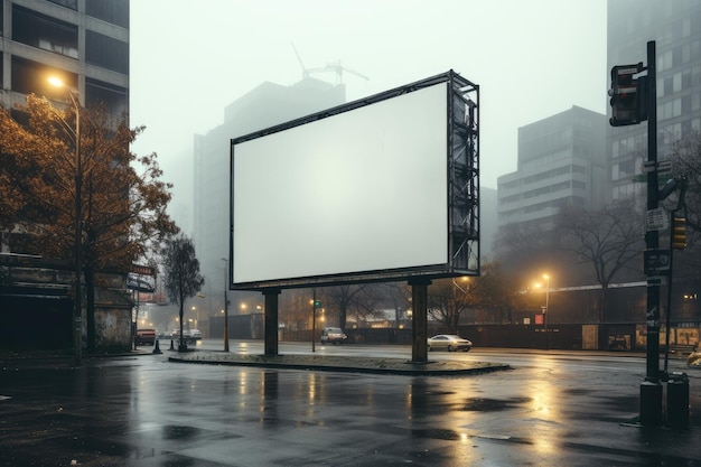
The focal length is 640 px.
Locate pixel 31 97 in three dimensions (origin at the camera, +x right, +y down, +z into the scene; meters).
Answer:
(-18.24, -7.76, 36.59)

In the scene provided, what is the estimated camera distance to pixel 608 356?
40844 millimetres

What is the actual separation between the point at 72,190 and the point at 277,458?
3221 cm

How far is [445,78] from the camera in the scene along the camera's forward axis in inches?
1107

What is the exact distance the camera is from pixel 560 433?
10703 millimetres

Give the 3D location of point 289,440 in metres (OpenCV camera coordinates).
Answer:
(-0.96, 3.25, 10.04)

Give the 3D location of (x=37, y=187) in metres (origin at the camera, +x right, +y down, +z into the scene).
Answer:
(-17.70, -2.60, 36.16)

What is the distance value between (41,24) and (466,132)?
3229 cm

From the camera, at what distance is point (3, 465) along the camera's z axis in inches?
329

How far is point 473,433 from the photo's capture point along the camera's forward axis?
10617 mm

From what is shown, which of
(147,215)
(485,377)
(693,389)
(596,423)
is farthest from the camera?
(147,215)

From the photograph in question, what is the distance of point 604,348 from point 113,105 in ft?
140

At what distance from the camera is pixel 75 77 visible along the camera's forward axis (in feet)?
150

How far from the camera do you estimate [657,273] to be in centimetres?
1219

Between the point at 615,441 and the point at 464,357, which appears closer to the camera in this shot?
the point at 615,441

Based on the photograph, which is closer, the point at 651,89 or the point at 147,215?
the point at 651,89

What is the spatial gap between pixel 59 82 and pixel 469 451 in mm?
25454

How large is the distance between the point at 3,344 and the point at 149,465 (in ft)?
117

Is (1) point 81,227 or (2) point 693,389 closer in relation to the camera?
(2) point 693,389

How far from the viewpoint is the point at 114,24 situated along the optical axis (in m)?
48.3

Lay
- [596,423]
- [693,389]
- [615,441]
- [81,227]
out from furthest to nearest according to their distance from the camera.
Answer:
[81,227] > [693,389] > [596,423] > [615,441]

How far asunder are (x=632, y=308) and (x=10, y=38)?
221ft

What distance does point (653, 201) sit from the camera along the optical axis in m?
12.6
